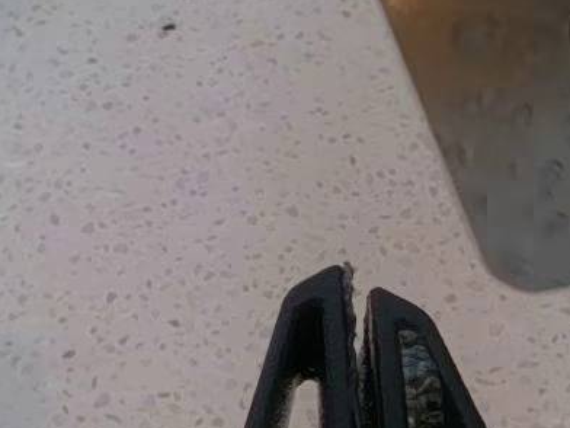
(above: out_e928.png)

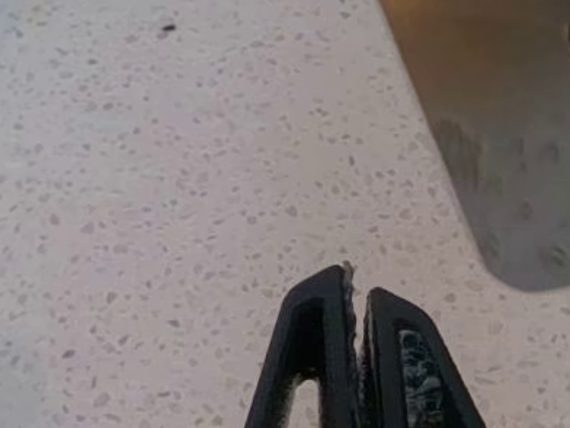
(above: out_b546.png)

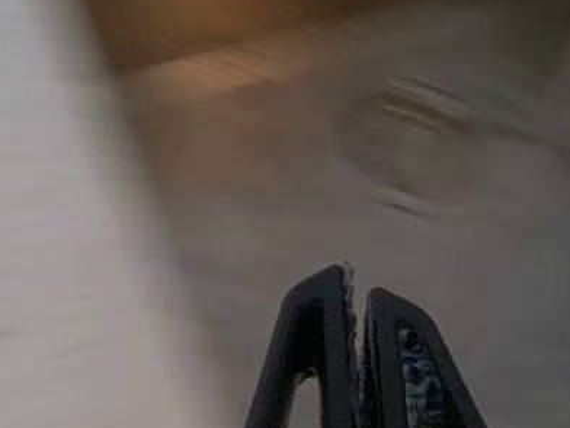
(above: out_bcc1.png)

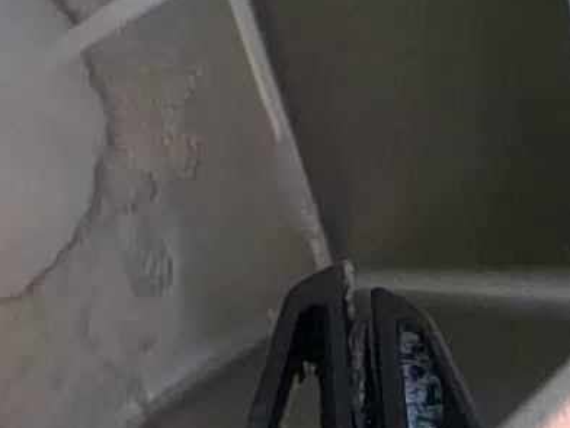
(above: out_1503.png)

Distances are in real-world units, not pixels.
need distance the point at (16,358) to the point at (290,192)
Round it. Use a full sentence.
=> A string stretched from the point at (16,358) to the point at (290,192) would measure 0.22 m.
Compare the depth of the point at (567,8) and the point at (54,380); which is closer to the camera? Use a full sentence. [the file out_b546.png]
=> Of the point at (567,8) and the point at (54,380), the lower depth value goes to the point at (54,380).
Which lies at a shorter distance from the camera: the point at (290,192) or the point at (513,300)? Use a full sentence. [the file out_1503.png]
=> In the comparison between the point at (290,192) and the point at (513,300), the closer to the camera is the point at (513,300).
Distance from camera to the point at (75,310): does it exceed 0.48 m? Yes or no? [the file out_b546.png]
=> No
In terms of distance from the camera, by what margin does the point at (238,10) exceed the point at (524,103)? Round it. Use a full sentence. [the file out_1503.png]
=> The point at (238,10) sits deeper in the scene than the point at (524,103), by 0.12 m.
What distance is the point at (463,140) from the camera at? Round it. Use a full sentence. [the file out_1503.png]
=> The point at (463,140) sits 0.53 m from the camera.
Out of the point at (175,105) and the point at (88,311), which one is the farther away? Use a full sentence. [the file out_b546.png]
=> Depth comparison of the point at (175,105) and the point at (88,311): the farther is the point at (175,105).
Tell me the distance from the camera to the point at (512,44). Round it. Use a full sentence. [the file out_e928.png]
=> The point at (512,44) appears at a camera distance of 0.70 m.
